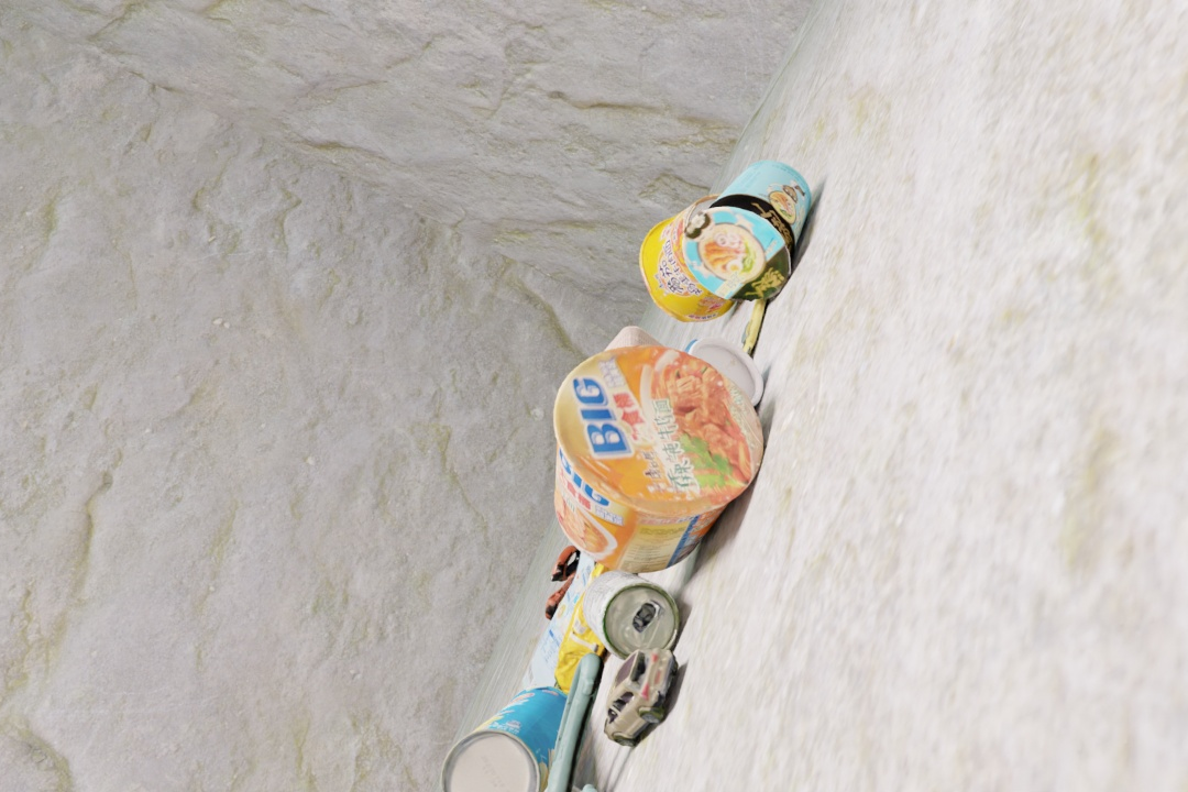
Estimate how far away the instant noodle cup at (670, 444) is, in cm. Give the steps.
Opposite edges: (655, 343), (655, 571)
Real size ≈ 16.9 cm
Size in the image = 571 − 343 = 228 px
Focal length ≈ 1010 px
Depth = focal length × real size / size in the image = 1010 × 16.9 / 228 = 74.9 cm
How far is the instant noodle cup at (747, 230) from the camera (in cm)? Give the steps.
Opposite edges: (752, 163), (752, 301)
Real size ≈ 13.6 cm
Size in the image = 301 − 163 = 138 px
Depth = focal length × real size / size in the image = 1010 × 13.6 / 138 = 99.5 cm
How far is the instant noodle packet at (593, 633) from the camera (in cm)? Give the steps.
Opposite edges: (618, 571), (564, 690)
Real size ≈ 12.8 cm
Size in the image = √((618 − 564)² + (690 − 571)²) = 131 px
Depth = focal length × real size / size in the image = 1010 × 12.8 / 131 = 98.7 cm
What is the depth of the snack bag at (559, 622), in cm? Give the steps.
Opposite edges: (591, 558), (542, 687)
Real size ≈ 15.5 cm
Size in the image = √((591 − 542)² + (687 − 558)²) = 138 px
Depth = focal length × real size / size in the image = 1010 × 15.5 / 138 = 113.4 cm
